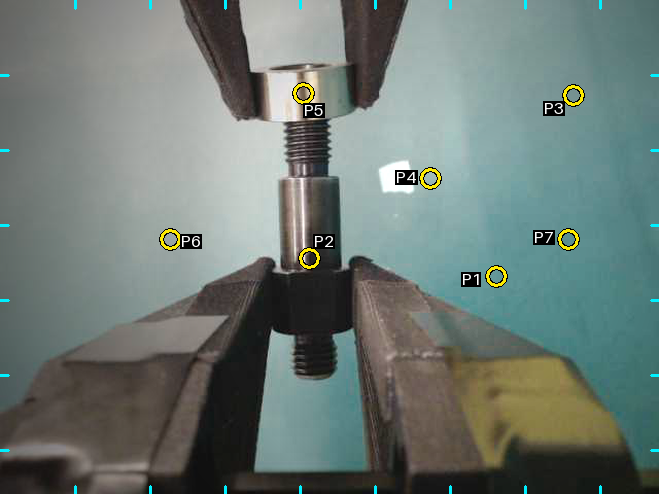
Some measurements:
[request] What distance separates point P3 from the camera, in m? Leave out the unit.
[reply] 0.224
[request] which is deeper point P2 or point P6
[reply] point P6
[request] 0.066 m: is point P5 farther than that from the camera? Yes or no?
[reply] Yes.
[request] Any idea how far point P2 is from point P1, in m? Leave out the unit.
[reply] 0.098
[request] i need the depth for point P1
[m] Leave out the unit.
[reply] 0.223
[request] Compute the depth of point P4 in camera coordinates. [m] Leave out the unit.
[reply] 0.228
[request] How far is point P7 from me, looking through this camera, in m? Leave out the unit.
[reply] 0.219
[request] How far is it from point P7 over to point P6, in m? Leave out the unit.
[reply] 0.137
